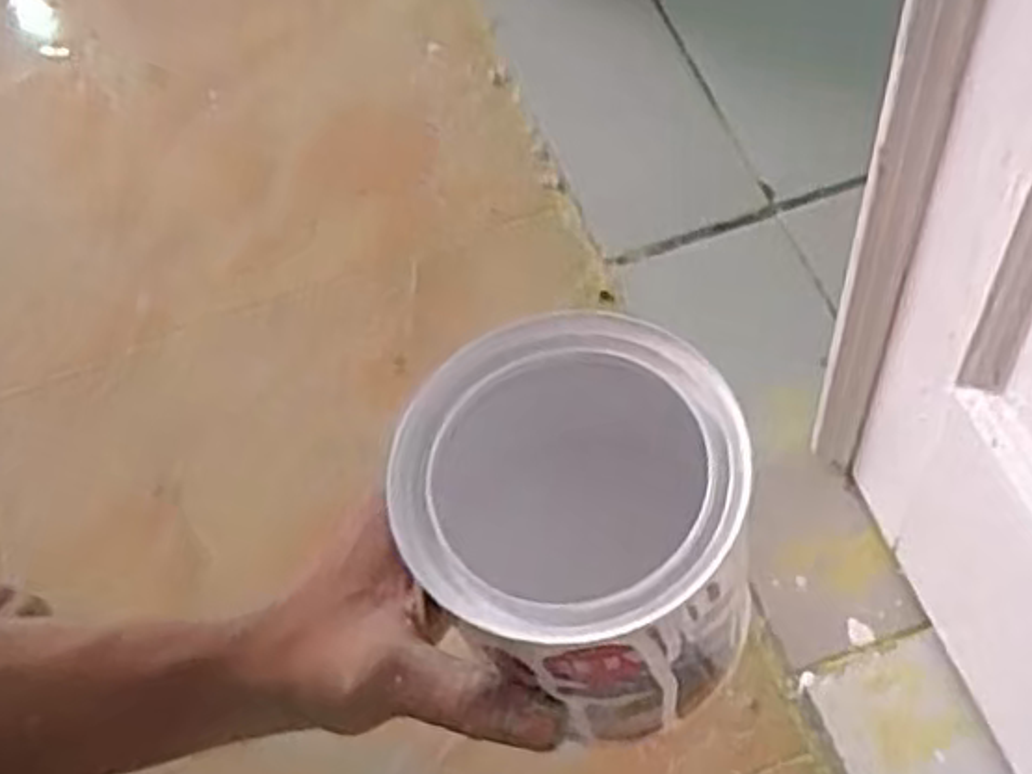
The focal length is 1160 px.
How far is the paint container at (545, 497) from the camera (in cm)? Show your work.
Endpoints: (594, 309), (594, 740)
Physical span ≈ 14.2 cm
Span in pixels = 740 - 309 = 431 px
Distance from the camera = focal length × physical span / span in pixels = 1160 × 14.2 / 431 = 38.2 cm
